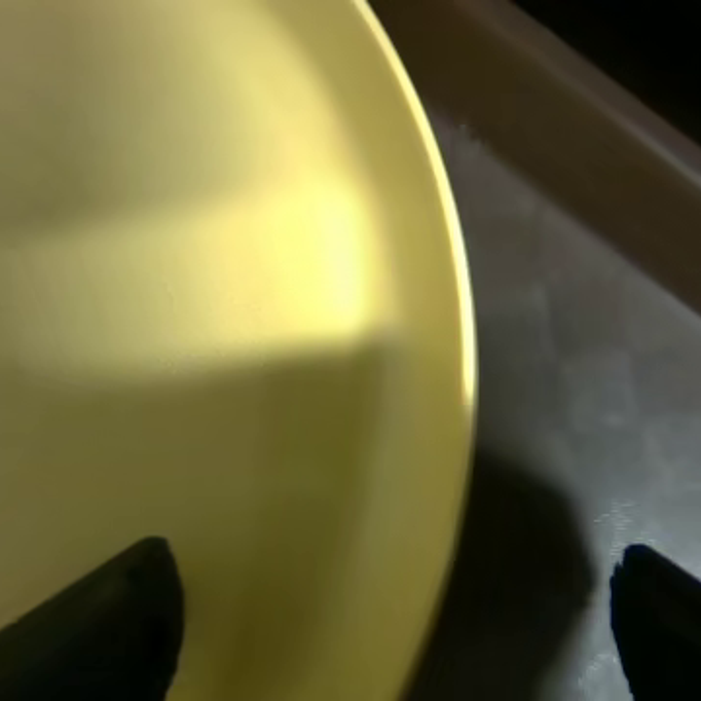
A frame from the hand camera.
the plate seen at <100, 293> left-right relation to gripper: Left.
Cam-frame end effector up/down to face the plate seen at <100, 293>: Up.
